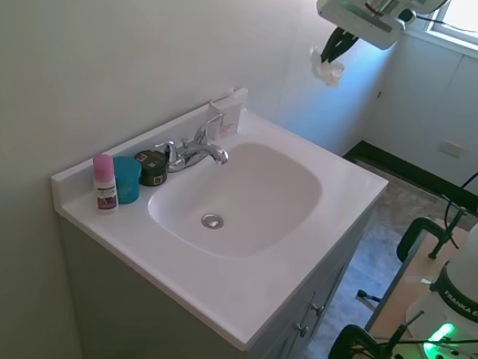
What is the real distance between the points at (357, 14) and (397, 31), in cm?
10.1
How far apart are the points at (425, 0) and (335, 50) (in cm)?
25.4
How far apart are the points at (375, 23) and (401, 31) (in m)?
0.059
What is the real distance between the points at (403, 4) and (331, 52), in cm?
23.1
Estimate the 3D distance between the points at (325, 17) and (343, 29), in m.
0.053
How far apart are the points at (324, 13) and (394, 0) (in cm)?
16.8
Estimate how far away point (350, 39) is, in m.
0.979
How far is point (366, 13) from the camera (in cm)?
92.2
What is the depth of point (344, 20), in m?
0.932
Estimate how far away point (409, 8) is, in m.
0.795
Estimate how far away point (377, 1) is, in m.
0.874
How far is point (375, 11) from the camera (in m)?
0.890
